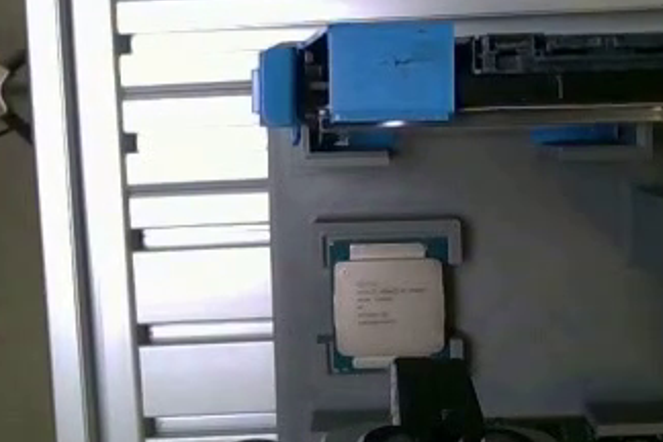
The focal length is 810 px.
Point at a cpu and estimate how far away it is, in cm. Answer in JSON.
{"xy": [387, 307], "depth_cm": 30.6}
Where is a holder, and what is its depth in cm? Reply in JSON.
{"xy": [571, 273], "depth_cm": 32.0}
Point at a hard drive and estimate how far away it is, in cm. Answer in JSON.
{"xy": [533, 74], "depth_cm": 16.9}
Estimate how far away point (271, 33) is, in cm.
32.3
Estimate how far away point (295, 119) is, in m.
0.16
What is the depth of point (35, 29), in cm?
32.2
